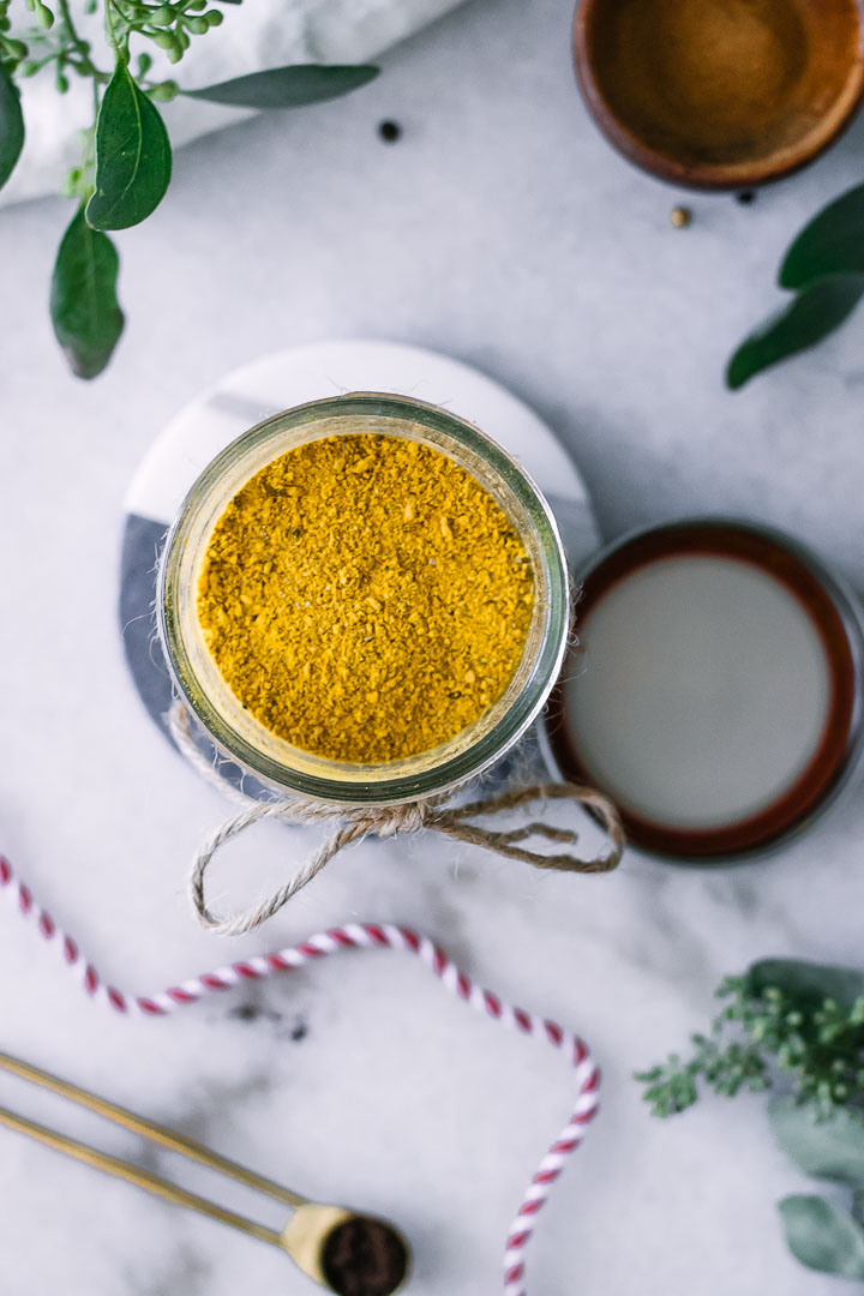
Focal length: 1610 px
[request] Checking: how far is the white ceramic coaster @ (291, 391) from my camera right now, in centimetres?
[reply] 35.1
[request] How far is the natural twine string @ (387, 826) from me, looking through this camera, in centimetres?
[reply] 29.8
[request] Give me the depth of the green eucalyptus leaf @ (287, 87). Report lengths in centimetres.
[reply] 35.3
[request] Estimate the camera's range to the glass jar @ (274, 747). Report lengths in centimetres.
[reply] 28.9
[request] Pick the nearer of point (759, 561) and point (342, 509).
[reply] point (342, 509)
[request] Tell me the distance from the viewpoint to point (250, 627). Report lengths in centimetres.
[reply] 28.6
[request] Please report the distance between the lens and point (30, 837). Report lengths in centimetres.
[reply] 39.1
